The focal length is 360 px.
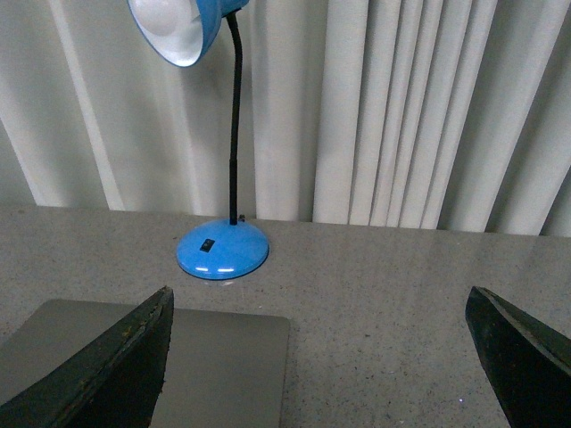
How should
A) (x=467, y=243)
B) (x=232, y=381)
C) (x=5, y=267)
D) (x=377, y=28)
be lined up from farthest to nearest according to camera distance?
(x=467, y=243), (x=5, y=267), (x=377, y=28), (x=232, y=381)

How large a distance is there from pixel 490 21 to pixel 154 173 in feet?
1.881

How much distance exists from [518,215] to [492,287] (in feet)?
0.610

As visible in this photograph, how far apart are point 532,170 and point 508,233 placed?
4.73 inches

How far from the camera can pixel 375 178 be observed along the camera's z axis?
1.891 ft

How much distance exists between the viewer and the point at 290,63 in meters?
0.493

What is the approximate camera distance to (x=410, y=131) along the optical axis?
0.526m

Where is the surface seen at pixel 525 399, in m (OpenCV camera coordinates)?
(0.054, 0.041, 0.079)

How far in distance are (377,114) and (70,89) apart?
0.491m

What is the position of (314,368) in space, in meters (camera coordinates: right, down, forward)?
(0.030, 0.161, 0.379)

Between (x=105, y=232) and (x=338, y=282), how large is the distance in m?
0.399

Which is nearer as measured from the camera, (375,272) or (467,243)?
(375,272)

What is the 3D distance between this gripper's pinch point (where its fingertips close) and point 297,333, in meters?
0.339

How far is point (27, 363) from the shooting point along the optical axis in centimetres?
37.3

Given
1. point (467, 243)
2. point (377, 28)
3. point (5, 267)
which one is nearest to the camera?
point (377, 28)

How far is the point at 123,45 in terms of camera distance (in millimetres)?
531

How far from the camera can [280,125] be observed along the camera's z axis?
54.1 cm

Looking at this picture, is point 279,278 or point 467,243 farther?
point 467,243

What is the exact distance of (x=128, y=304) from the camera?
0.449m

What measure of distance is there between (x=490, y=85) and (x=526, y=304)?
313 millimetres

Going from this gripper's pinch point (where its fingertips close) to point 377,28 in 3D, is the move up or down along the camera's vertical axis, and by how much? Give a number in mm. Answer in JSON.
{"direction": "up", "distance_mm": 264}

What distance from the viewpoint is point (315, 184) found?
62.3 cm

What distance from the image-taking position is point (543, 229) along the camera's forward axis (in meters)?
0.627

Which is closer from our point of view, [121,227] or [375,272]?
[375,272]

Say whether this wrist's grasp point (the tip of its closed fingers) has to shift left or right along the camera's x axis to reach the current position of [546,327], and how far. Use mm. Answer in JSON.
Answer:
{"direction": "right", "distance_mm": 52}

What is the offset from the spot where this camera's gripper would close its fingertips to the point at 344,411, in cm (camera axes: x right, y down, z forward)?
(4.8, 16.3, 23.8)

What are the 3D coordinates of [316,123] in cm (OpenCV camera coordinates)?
(4.9, -15.4, 57.7)
